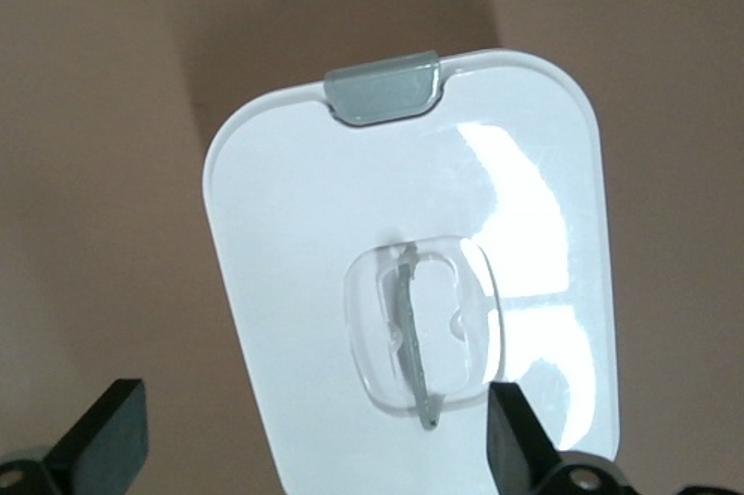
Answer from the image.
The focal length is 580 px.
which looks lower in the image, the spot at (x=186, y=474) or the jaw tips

the spot at (x=186, y=474)

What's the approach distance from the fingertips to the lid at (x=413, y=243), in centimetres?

19 centimetres

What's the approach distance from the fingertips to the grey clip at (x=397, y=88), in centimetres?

16 centimetres

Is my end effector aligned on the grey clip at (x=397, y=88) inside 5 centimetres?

no

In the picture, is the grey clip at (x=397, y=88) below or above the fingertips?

above

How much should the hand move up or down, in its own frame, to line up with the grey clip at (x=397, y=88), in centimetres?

up: 11 centimetres

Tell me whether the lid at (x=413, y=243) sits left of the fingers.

no

